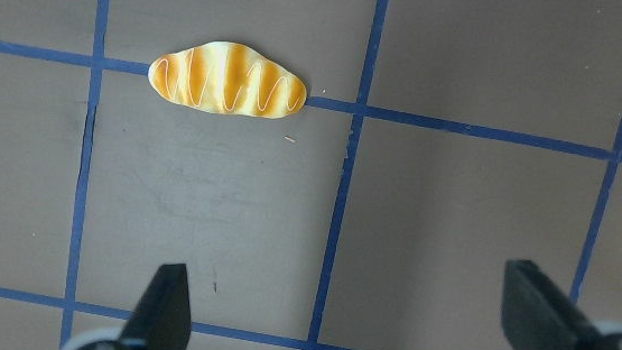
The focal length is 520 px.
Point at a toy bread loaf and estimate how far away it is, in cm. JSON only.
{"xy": [217, 76], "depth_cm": 43.3}
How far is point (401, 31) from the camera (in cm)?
45.7
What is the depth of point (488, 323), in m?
0.505
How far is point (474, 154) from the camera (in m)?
0.476
